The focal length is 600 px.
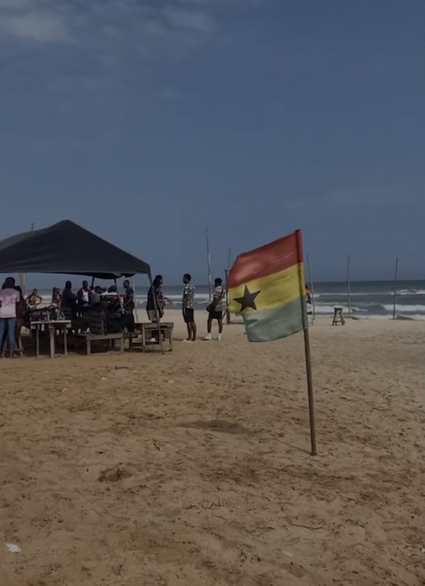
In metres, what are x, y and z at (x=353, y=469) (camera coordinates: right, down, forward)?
(1.09, 1.38, 4.65)

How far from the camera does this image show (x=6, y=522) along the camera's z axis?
359 centimetres

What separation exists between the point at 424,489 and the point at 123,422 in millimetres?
2813

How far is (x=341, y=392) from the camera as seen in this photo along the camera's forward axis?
287 inches

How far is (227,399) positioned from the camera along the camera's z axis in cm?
681

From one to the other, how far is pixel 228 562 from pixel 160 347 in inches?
293

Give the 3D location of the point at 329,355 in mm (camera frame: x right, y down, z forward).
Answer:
(2114, 1127, 10789)

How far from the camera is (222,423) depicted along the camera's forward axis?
5848 mm

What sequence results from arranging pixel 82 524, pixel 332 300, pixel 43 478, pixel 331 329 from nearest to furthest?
1. pixel 82 524
2. pixel 43 478
3. pixel 331 329
4. pixel 332 300

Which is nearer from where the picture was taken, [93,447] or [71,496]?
[71,496]

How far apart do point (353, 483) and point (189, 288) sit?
326 inches

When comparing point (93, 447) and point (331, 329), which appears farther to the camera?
point (331, 329)

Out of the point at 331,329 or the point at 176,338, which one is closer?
the point at 176,338

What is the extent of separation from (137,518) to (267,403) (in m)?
3.17

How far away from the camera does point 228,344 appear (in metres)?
12.0

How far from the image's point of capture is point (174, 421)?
5.85 metres

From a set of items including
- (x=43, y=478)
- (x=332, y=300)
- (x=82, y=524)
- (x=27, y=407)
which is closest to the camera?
(x=82, y=524)

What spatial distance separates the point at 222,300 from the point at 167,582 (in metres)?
10.1

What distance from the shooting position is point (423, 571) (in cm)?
319

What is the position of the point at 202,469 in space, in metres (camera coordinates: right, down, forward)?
(-0.08, 1.35, 4.58)

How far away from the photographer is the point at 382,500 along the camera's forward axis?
4062mm

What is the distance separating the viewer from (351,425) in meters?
5.86

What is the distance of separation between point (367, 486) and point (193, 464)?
1321 mm
